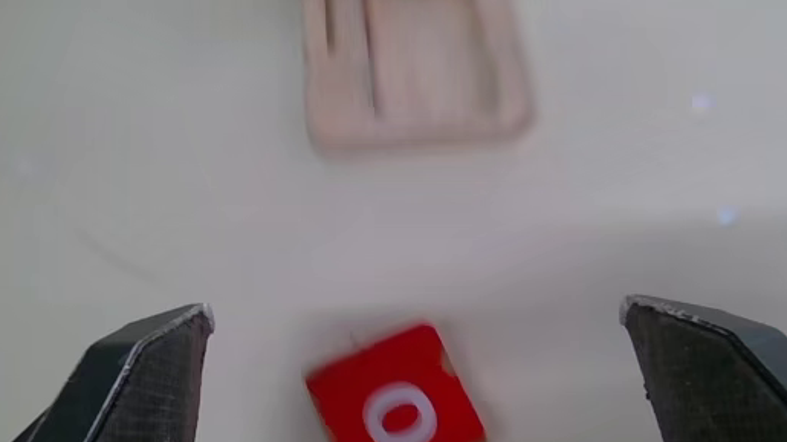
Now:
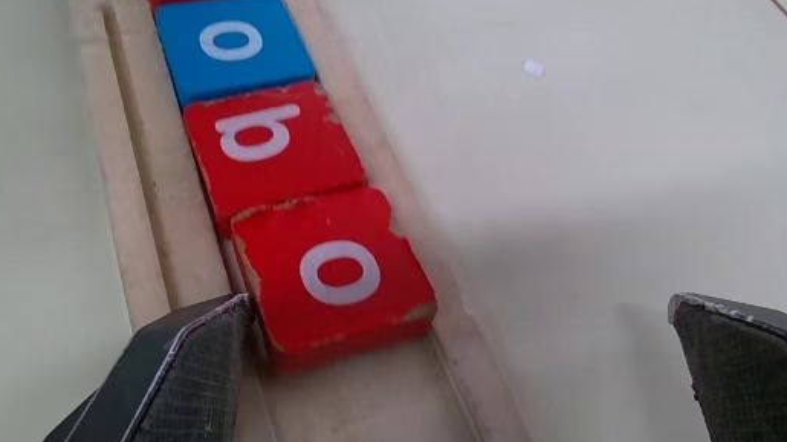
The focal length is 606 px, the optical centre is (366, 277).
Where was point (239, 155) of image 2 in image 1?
out of view
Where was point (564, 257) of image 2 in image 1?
[595, 16]
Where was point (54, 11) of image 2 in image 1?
out of view
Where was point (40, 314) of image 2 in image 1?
[253, 17]
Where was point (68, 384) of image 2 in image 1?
[262, 51]
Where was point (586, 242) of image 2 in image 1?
[617, 9]
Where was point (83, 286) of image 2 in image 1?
[278, 5]
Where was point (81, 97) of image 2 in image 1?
out of view
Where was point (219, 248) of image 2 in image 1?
out of view
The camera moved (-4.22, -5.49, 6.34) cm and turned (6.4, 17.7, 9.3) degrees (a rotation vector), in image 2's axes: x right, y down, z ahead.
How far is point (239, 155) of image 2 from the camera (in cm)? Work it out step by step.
Same point in image 1: out of view, so can't triangulate
Depth by eye ~ 11.9 cm
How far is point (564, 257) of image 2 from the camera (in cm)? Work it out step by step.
Same point in image 1: (595, 16)
Lens distortion: small
Without the rotation = (595, 16) rotated by (-6.4, -17.7, -9.3) degrees = (358, 89)
Disparity in x = 358 - 564 = -206 px
Pixels from centre = 358 - 366 = -8 px
Depth = (focal length * move right - pixels from centre * move ahead) / disparity = (606 * (-4.22) - (-8) * 6.34) / (-206) = (-2557.32 - (-50.72)) / (-206) = -2506.6 / (-206) = 12.2 cm
